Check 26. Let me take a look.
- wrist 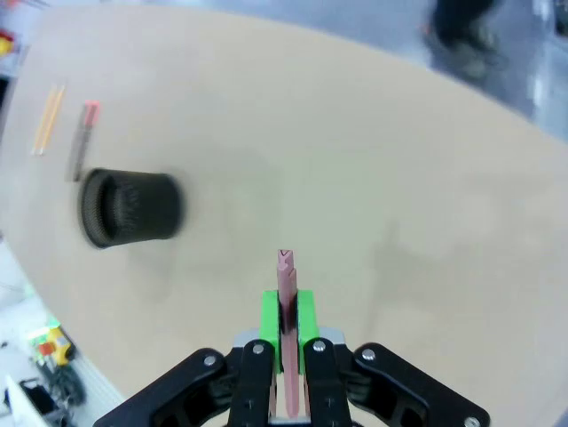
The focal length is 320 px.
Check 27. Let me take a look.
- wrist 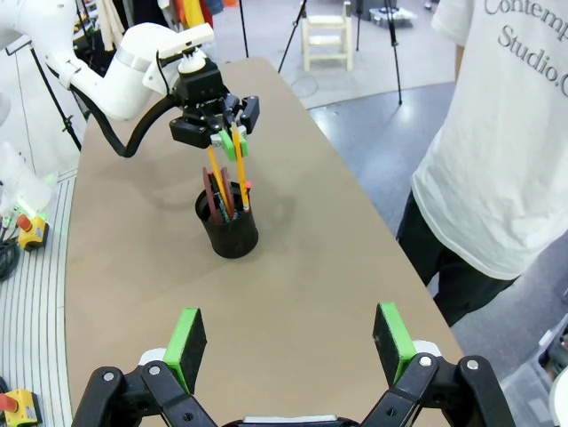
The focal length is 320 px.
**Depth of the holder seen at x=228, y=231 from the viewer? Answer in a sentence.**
Relative to the camera, the holder seen at x=228, y=231 sits at a depth of 47 cm.

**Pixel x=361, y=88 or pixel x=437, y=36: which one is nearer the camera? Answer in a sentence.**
Checking pixel x=361, y=88 against pixel x=437, y=36, the one with less depth is pixel x=361, y=88.

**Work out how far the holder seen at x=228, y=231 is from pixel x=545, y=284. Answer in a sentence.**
In the real scene, the holder seen at x=228, y=231 and pixel x=545, y=284 are separated by 179 cm, point to point.

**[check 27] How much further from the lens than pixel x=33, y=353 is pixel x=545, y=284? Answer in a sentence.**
The depth of pixel x=545, y=284 exceeds that of pixel x=33, y=353 by 78 cm.

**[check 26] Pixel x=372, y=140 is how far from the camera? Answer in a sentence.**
Pixel x=372, y=140 has a depth from the camera of 29 cm.

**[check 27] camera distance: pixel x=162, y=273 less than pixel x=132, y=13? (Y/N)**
Y

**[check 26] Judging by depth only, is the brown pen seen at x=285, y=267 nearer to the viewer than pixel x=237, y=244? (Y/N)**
Y

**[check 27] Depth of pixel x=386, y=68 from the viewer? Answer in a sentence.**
Pixel x=386, y=68 lies at roughly 267 cm from the camera.

